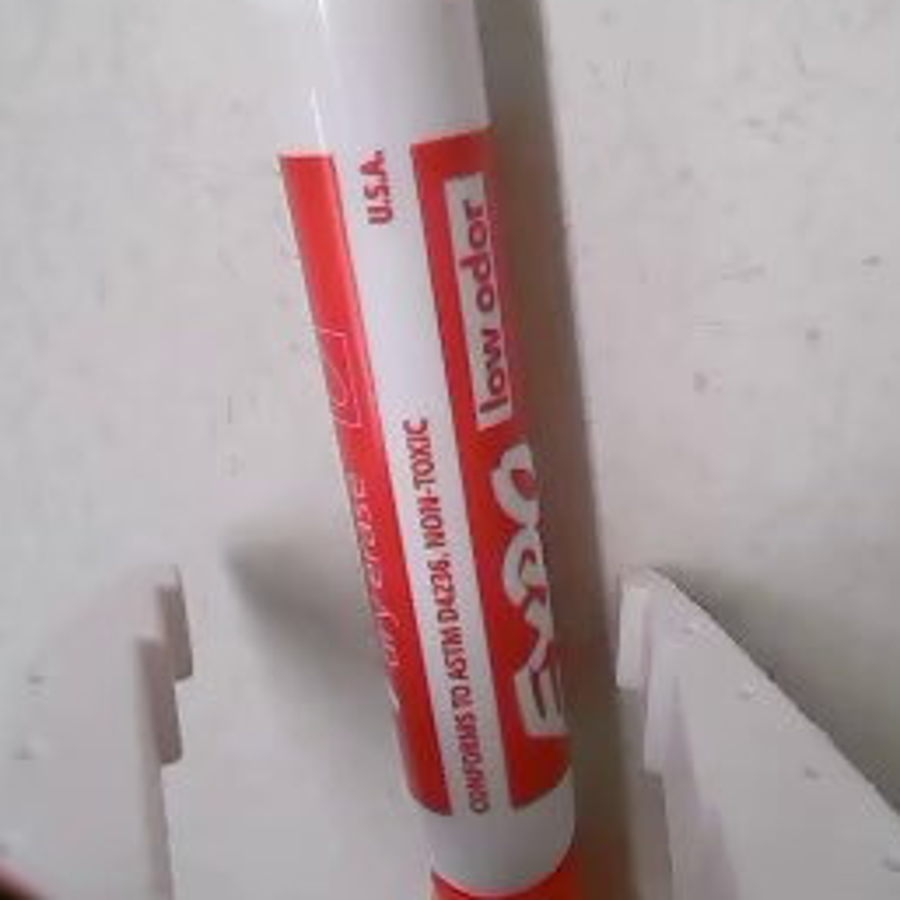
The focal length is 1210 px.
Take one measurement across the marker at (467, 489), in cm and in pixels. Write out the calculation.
Physical size ~ 1.7 cm
Edges: (350, 506), (538, 480)
Size in the image = sqrt((538 - 350)**2 + (506 - 480)**2) = 190 px
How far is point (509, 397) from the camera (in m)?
0.104
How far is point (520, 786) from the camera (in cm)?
11.5
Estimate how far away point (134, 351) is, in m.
0.124
